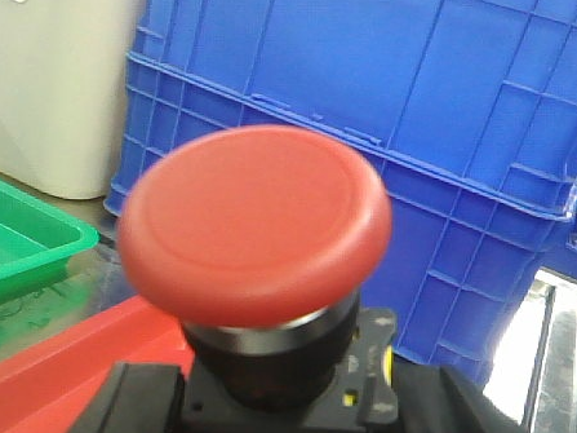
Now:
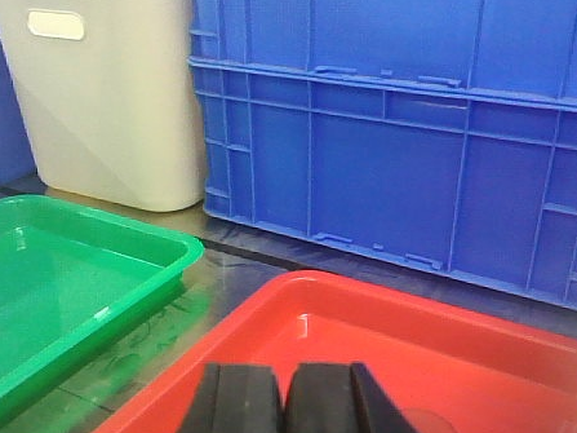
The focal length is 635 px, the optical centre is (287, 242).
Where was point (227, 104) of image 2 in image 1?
[157, 106]
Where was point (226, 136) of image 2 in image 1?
[147, 137]
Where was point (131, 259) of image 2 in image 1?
[15, 233]
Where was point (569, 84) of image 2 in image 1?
[474, 167]
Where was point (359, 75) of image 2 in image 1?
[291, 112]
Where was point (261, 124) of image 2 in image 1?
[185, 134]
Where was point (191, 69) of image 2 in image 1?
[129, 63]
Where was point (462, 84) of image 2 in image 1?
[382, 144]
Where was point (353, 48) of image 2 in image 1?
[291, 85]
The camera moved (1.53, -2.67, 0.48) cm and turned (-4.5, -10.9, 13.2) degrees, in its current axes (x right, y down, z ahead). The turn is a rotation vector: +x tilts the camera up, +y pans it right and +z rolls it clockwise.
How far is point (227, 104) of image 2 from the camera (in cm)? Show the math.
Same point in image 1: (157, 106)
Lens distortion: small
With the camera's turn undone = (157, 106) rotated by (4.5, 10.9, -13.2) degrees = (244, 77)
Disparity in y = 77 − 104 = -27 px
Pixels from centre = 77 − 242 = -165 px
Depth = (focal length × move down − pixels from centre × move ahead) ÷ disparity = (635 × (-2.67) − (-165) × 0.48) ÷ (-27) = (-1695.45 − (-79.2)) ÷ (-27) = -1616.25 ÷ (-27) = 59.9 cm
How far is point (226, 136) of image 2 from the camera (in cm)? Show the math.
Same point in image 1: (147, 137)
Lens distortion: small
With the camera's turn undone = (147, 137) rotated by (4.5, 10.9, -13.2) degrees = (242, 110)
Disparity in y = 110 − 136 = -26 px
Pixels from centre = 110 − 242 = -132 px
Depth = (focal length × move down − pixels from centre × move ahead) ÷ disparity = (635 × (-2.67) − (-132) × 0.48) ÷ (-26) = (-1695.45 − (-63.36)) ÷ (-26) = -1632.09 ÷ (-26) = 62.8 cm
